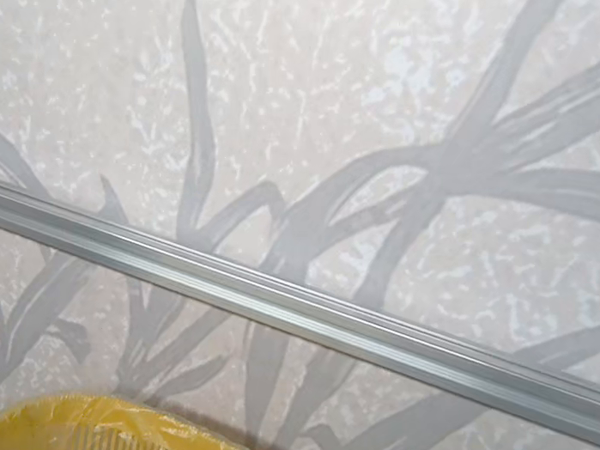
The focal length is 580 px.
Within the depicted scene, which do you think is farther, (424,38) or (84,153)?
(84,153)

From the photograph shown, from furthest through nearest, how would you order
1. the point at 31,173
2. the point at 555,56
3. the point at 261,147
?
the point at 31,173 → the point at 261,147 → the point at 555,56

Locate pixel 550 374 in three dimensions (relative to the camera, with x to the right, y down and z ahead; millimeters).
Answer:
(178, 102, 454)

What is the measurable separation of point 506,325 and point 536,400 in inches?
2.10

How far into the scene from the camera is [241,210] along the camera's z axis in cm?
48.1

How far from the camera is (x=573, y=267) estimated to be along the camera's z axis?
44.6 cm

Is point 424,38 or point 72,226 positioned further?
point 72,226

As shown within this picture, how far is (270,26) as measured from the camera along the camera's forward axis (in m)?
0.442

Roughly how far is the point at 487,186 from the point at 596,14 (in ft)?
0.398

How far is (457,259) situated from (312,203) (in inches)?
4.54

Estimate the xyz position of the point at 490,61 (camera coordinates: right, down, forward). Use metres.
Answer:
(0.127, -0.105, 0.423)

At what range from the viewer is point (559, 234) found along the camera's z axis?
0.443m

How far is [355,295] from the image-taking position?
480mm

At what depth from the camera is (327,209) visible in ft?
1.536

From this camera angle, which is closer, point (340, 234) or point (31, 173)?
point (340, 234)

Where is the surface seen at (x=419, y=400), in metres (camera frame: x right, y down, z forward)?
(0.093, 0.135, 0.494)

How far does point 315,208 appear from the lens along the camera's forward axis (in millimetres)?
469

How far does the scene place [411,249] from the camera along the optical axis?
46.4cm

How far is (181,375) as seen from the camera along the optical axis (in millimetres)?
528

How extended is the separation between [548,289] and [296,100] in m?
0.226

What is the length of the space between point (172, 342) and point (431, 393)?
226 mm

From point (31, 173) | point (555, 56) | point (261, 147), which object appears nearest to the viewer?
point (555, 56)

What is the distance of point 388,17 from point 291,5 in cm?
7.1
